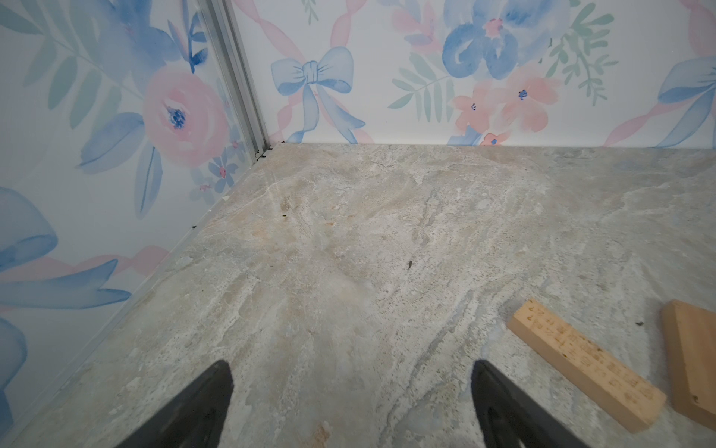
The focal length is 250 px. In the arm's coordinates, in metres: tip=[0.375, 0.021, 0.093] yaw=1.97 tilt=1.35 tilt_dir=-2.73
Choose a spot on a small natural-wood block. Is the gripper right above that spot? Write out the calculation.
Small natural-wood block: pixel (608, 381)
Going straight down, the gripper lands at: (364, 434)
Gap right in the picture ~ 0.144 m
Gap up in the picture ~ 0.017 m
Picture right, in the arm's axes = (cos(yaw), sin(yaw)) = (cos(1.97), sin(1.97)) = (-0.389, 0.921)
Picture up, in the arm's axes = (-sin(yaw), cos(yaw)) = (-0.921, -0.389)
Move = gap right * picture right + gap up * picture up = 0.144 * (-0.389, 0.921) + 0.017 * (-0.921, -0.389) = (-0.072, 0.126) m
Goal = tip + move = (0.375, 0.021) + (-0.072, 0.126) = (0.303, 0.147) m
Length of the move = sqrt((-0.072)**2 + 0.126**2) = 0.145 m
Lined up (within 0.02 m)? 0.145 >= 0.02, so no
